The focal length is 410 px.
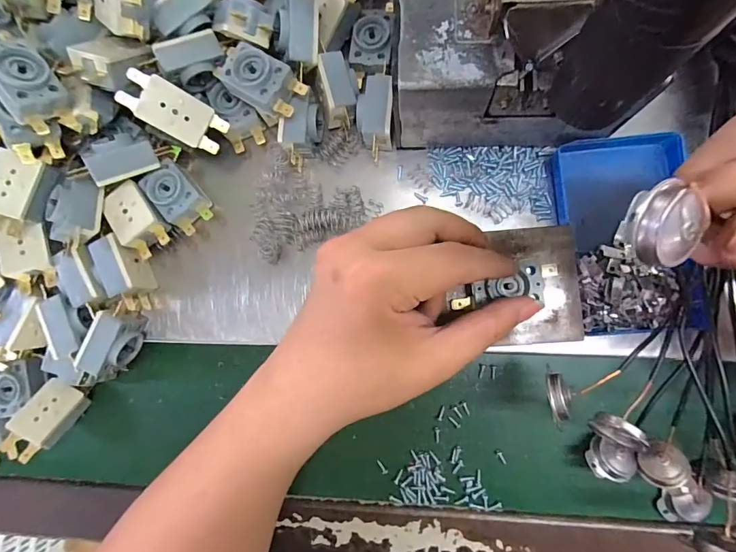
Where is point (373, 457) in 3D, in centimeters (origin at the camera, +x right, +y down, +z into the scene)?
(0.4, 11.9, 27.4)

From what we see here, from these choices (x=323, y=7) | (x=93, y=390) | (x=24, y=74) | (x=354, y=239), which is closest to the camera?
(x=354, y=239)

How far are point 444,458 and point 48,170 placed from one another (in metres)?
0.303

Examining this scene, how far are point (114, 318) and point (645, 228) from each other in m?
0.268

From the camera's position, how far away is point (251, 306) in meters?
0.266

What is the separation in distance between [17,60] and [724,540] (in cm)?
42.0

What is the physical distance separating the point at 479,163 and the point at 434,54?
3.38 inches

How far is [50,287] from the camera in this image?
25.4 cm

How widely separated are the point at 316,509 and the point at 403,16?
0.958 ft

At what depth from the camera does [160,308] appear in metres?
0.273

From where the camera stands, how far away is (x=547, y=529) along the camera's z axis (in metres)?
0.259

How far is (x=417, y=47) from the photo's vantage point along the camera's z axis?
0.614ft

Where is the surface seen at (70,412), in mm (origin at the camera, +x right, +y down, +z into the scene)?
(-197, 90, 278)

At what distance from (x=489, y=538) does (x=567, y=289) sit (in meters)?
0.166

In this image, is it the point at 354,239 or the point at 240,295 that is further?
the point at 240,295

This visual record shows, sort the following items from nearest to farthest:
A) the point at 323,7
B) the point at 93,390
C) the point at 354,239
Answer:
1. the point at 354,239
2. the point at 323,7
3. the point at 93,390

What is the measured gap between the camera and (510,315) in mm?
197

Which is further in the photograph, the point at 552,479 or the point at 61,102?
the point at 552,479

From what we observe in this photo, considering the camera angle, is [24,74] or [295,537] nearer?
[24,74]

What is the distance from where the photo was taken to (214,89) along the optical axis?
259mm

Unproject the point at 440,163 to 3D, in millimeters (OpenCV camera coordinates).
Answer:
(46, -72, 259)

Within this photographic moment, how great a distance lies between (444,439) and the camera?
27.1 centimetres

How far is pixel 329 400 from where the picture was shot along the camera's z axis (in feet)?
0.637
